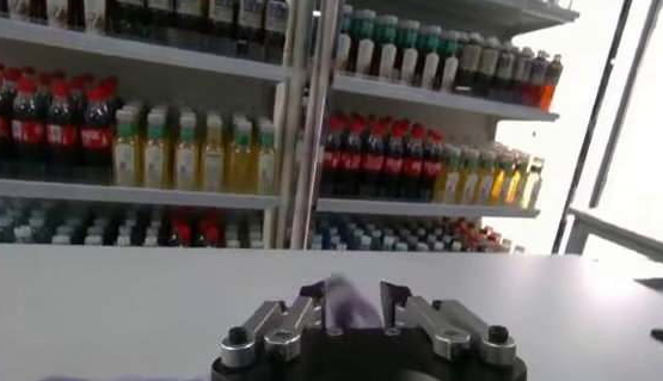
Which of the spot at [231, 233] and the spot at [639, 155] is at the front, depth-wise?
Answer:
The spot at [231, 233].
Which of the spot at [361, 220] and the spot at [143, 6] is at the front, depth-wise?
Answer:
The spot at [143, 6].
Which of the spot at [53, 22] and the spot at [157, 240] is at the front, depth-wise?
Answer:
The spot at [53, 22].
What's the range from the camera to the spot at [603, 194]? Give it in m.
Answer:
2.39 m.
